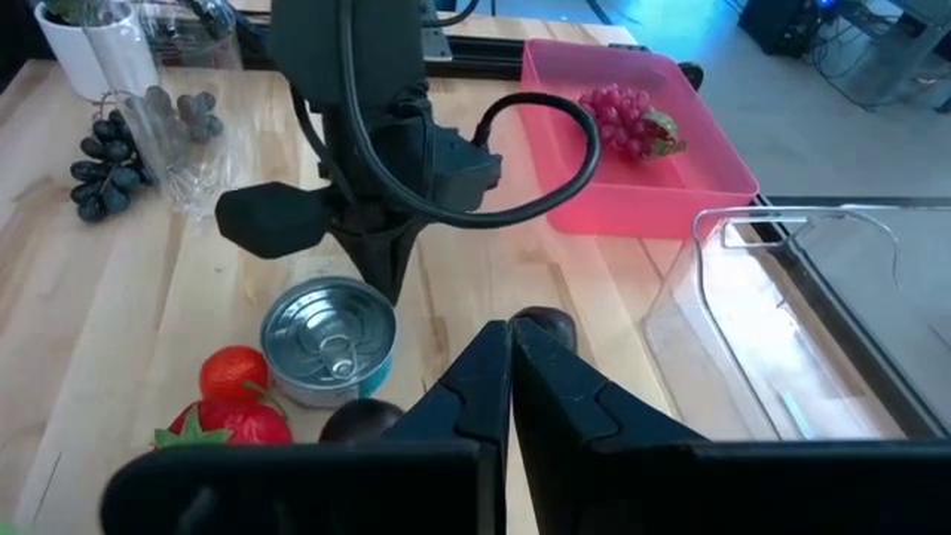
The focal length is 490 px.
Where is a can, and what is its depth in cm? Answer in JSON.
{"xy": [330, 341], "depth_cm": 31.1}
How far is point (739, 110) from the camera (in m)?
2.47
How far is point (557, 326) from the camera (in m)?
0.32
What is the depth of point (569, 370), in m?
0.08
